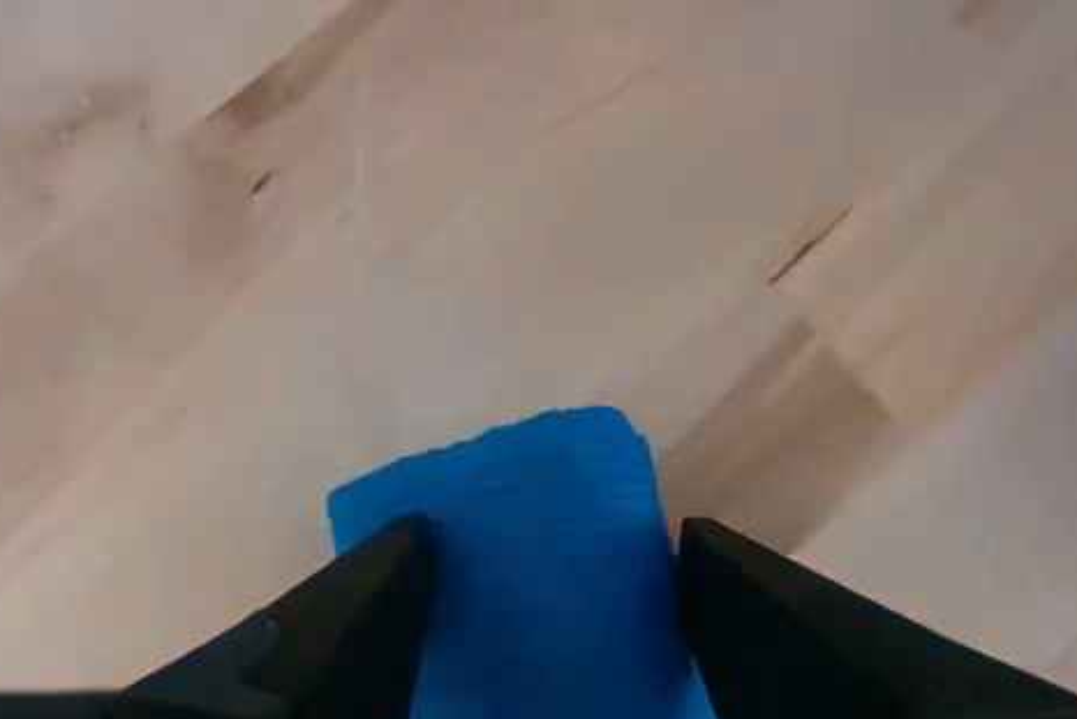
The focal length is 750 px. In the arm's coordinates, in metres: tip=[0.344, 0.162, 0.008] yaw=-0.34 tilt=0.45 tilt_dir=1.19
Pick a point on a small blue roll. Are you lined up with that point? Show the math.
Small blue roll: pixel (530, 604)
Going straight down, the gripper lands at: (557, 553)
Gap right in the picture ≈ -0.004 m
Gap up in the picture ≈ -0.006 m
Picture right, in the arm's axes = (cos(yaw), sin(yaw)) = (cos(-0.34), sin(-0.34)) = (0.943, -0.333)
Picture up, in the arm's axes = (-sin(yaw), cos(yaw)) = (0.333, 0.943)
Move = gap right * picture right + gap up * picture up = -0.004 * (0.943, -0.333) + (-0.006) * (0.333, 0.943) = (-0.006, -0.004) m
Goal = tip + move = (0.344, 0.162) + (-0.006, -0.004) = (0.338, 0.158) m
Length of the move = sqrt((-0.006)^2 + (-0.004)^2) = 0.007 m
Lined up (within 0.02 m)? 0.007 < 0.02, so yes
